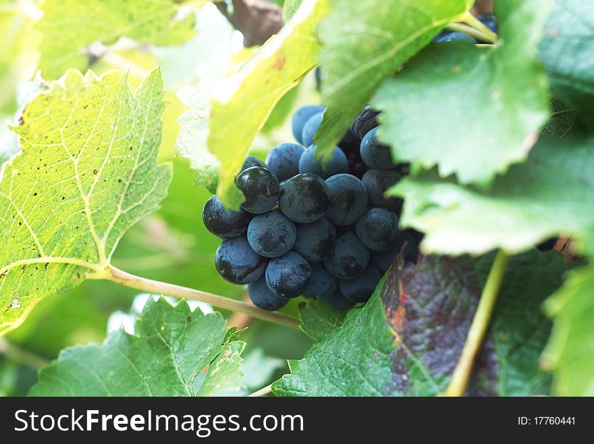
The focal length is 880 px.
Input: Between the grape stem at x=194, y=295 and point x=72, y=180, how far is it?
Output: 5.2 cm
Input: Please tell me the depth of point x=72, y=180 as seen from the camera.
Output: 25.2 cm
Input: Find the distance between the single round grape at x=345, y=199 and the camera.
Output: 24.4 cm
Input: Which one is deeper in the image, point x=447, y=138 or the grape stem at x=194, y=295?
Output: the grape stem at x=194, y=295
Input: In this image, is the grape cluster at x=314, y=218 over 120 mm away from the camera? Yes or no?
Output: yes
